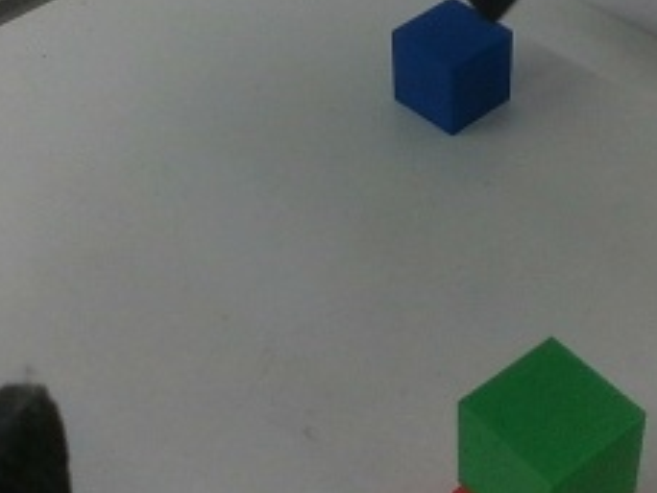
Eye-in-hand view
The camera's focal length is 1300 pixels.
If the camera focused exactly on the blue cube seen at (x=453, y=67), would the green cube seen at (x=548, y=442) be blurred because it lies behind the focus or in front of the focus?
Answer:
In front of the focus
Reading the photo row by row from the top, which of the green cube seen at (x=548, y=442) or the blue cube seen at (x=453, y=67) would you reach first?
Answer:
The blue cube
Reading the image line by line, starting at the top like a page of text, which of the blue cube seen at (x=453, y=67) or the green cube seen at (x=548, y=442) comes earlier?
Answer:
The blue cube
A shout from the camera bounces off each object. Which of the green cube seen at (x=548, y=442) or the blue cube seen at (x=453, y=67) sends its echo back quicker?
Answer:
The green cube
